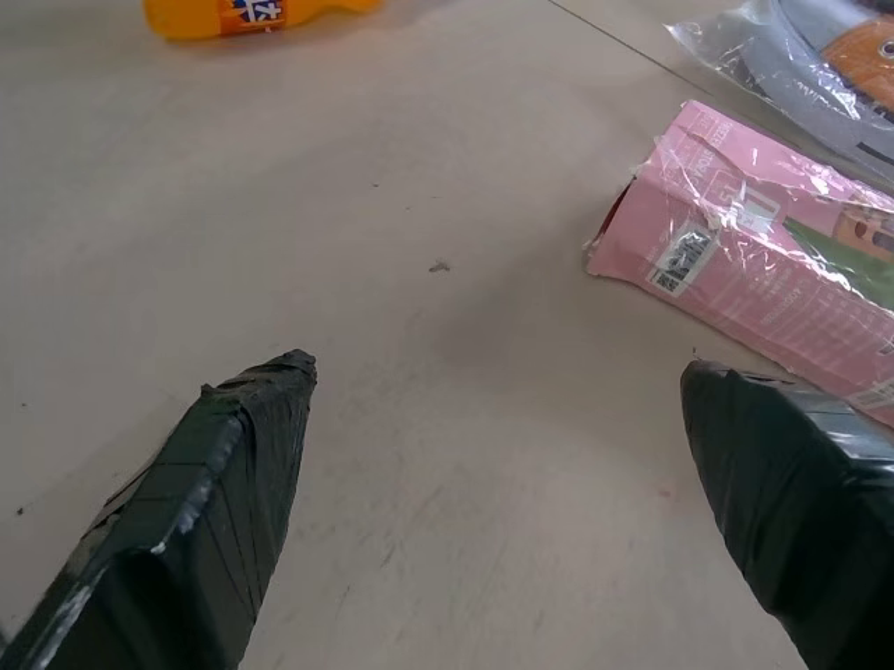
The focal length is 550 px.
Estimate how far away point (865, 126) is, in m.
0.27
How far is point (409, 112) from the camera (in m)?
0.24
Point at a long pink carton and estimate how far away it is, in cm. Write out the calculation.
Position in the image: (760, 272)
Edges: (737, 341), (825, 168)
Span in pixels = √((825 - 737)² + (341 - 168)²) = 194 px
True span ≈ 6.8 cm
Depth = focal length × true span / span in pixels = 550 × 6.8 / 194 = 19.3 cm
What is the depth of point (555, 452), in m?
0.16
